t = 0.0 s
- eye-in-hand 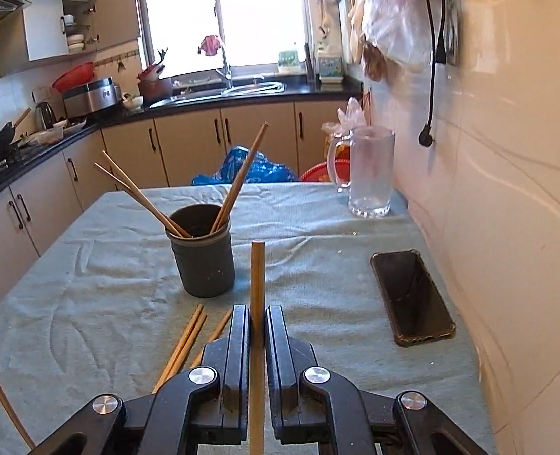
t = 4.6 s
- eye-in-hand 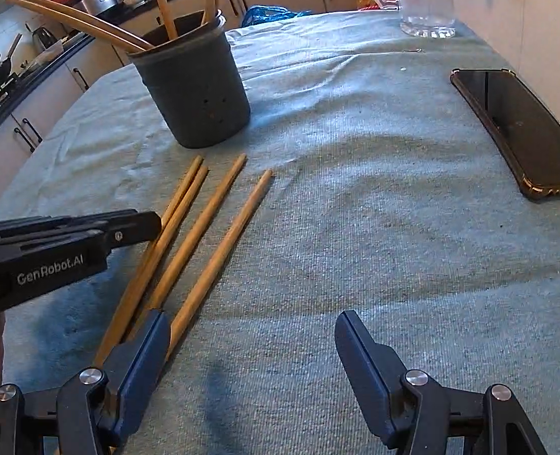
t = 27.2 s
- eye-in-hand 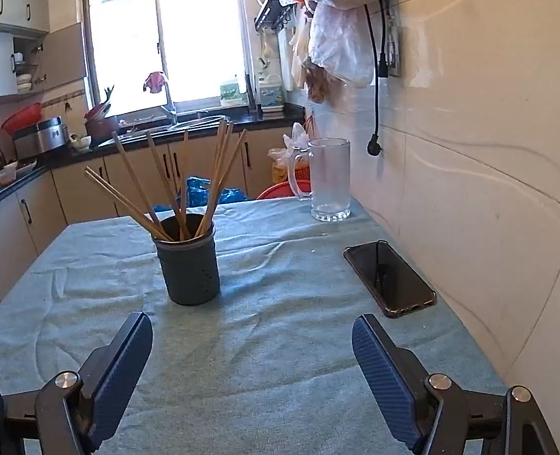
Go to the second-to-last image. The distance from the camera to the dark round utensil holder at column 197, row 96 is 21.5 centimetres.
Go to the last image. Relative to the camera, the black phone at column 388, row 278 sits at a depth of 41.3 centimetres.
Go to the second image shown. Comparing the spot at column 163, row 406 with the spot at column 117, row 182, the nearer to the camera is the spot at column 163, row 406.
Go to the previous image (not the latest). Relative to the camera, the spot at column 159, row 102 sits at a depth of 22.2 centimetres.
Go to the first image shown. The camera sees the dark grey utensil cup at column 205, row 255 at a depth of 35.9 centimetres.
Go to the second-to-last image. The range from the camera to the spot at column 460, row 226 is 15.6 centimetres.
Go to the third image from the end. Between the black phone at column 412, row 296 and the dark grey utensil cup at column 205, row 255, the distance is 26.4 centimetres.
